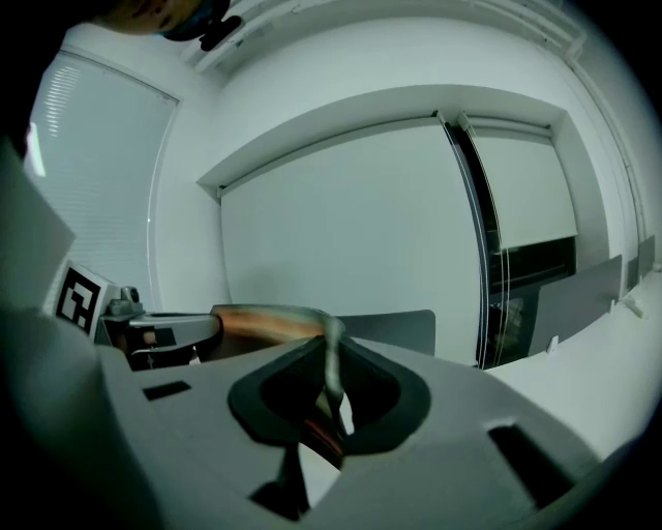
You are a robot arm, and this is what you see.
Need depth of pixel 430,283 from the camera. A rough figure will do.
Around 20 inches.
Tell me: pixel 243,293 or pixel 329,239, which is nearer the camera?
Pixel 329,239, it seems.
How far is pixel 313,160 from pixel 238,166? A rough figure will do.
approx 17 inches
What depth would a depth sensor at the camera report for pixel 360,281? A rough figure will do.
Somewhere near 24 inches.
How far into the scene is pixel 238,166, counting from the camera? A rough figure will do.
Approximately 27 inches.
